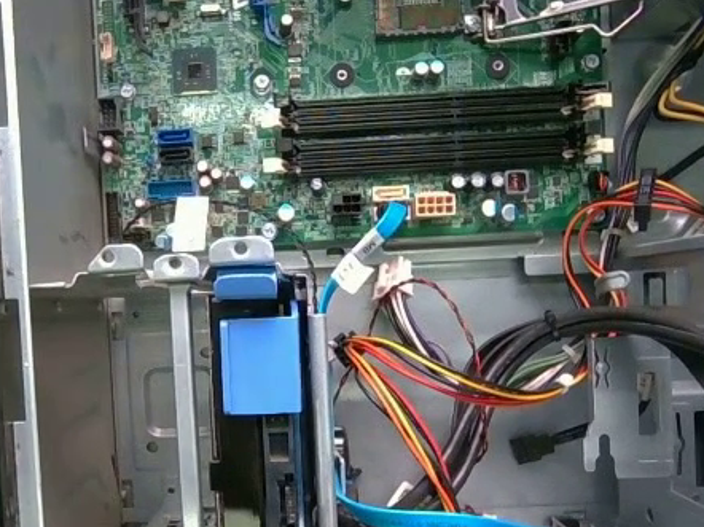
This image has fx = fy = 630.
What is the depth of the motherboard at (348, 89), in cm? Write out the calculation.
Real size ≈ 23.9 cm
Edges: (99, 89), (602, 89)
Apparent size = 602 - 99 = 503 px
Depth = focal length * real size / apparent size = 630 * 23.9 / 503 = 29.9 cm
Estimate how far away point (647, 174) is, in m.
0.269
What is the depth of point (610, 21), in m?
0.290
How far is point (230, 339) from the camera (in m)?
0.171
